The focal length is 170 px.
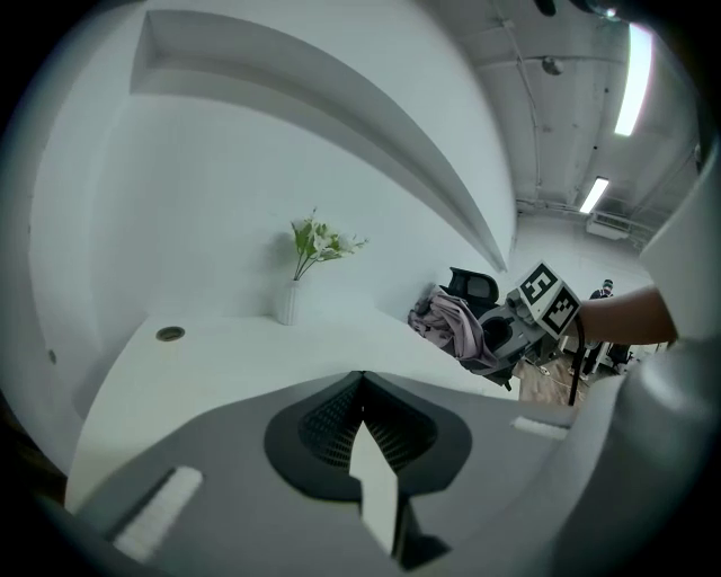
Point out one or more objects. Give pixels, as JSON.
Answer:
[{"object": "umbrella", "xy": [451, 325]}]

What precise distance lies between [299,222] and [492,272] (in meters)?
3.338

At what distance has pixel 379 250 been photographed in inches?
27.42

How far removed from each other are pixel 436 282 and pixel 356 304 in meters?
0.700

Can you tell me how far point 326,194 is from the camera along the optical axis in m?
0.490

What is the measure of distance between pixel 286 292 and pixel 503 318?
0.477m

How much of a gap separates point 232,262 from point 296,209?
0.229 m

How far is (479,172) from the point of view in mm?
885

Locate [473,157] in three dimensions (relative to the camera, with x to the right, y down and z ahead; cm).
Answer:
(71.5, -82.0, 79.1)

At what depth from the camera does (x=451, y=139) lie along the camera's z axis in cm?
58.9

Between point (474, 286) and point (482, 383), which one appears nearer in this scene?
point (482, 383)

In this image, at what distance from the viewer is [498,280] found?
3.108 m

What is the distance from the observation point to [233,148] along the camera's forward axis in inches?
11.56

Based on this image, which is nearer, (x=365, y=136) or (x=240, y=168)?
(x=240, y=168)

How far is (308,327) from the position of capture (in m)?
0.459

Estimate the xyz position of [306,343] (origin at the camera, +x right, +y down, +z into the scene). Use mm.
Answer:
(-125, 132, 382)

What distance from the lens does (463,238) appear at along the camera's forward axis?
1.290 metres

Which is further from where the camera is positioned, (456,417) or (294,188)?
(294,188)
